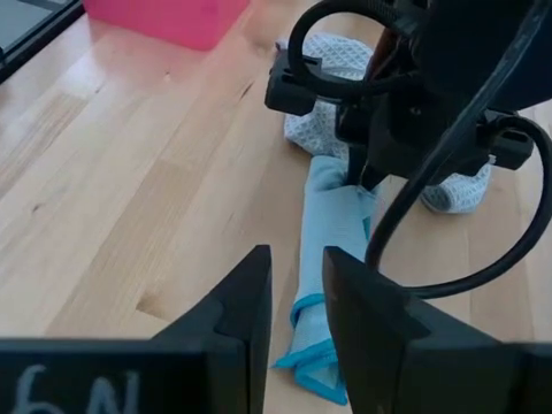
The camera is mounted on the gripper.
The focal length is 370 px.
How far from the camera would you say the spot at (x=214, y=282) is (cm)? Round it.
It's 27 cm away.

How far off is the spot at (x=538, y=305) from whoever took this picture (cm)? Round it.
Depth: 30 cm.

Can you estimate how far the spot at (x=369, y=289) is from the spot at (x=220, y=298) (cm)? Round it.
3 cm

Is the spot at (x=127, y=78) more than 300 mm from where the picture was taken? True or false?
True.

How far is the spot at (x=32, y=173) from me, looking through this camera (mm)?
Somewhere near 301 mm.

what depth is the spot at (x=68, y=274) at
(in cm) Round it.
The spot at (x=68, y=274) sits about 26 cm away.

